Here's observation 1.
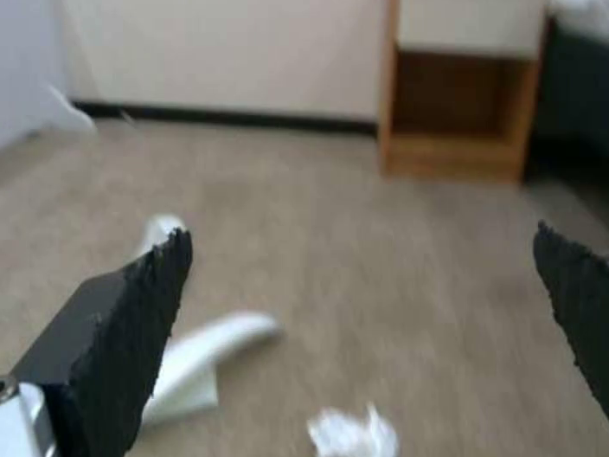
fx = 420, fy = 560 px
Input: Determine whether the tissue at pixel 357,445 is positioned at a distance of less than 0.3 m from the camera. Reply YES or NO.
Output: NO.
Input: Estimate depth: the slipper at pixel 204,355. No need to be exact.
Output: 0.6 m.
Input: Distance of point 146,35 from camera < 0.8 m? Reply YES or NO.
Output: NO.
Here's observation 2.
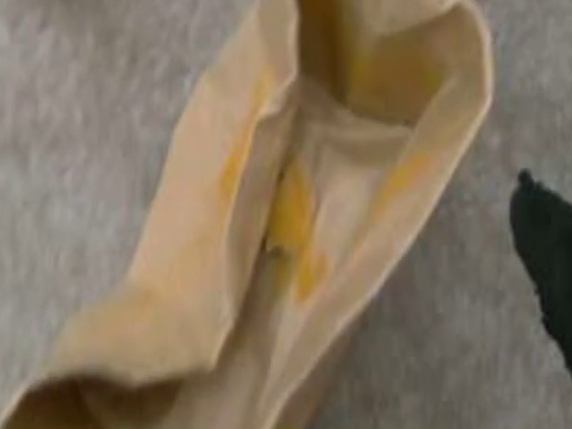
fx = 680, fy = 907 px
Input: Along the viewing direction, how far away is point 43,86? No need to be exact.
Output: 0.3 m.
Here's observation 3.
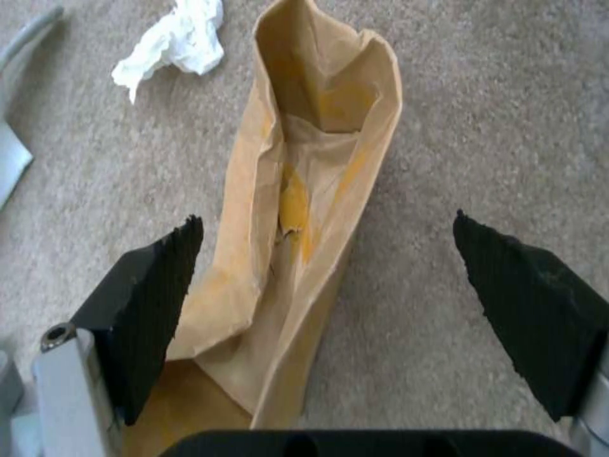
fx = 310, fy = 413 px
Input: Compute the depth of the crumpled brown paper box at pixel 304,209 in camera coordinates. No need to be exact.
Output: 0.2 m.
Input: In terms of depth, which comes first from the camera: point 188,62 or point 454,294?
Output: Point 454,294.
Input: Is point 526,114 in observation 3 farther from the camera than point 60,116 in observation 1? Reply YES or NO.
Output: NO.
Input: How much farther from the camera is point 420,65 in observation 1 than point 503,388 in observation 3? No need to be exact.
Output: 1.2 m.
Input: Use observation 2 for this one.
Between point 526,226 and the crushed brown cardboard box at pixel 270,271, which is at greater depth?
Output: The crushed brown cardboard box at pixel 270,271.
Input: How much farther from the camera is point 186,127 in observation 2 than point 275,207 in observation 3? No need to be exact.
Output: 0.1 m.
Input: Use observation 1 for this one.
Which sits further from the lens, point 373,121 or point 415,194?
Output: Point 373,121.
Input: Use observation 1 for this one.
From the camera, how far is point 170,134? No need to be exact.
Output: 1.5 m.
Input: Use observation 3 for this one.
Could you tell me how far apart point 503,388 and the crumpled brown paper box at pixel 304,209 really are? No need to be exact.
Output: 0.1 m.
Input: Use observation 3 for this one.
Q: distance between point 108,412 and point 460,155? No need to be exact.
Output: 0.2 m.
